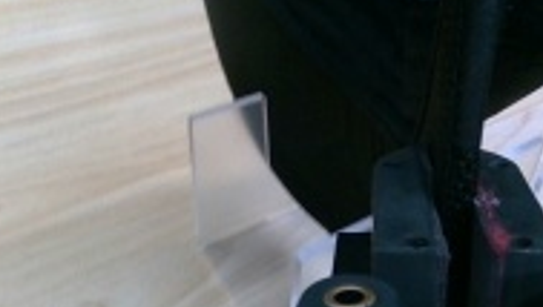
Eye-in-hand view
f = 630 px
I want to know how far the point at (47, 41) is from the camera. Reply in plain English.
It's about 34.9 cm away.
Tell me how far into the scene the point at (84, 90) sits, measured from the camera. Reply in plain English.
Depth: 32.2 cm.
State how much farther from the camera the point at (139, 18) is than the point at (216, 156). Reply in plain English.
Roughly 15.0 cm.
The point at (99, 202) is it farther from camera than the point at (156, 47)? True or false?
False.
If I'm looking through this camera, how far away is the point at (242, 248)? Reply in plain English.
Its depth is about 25.2 cm.
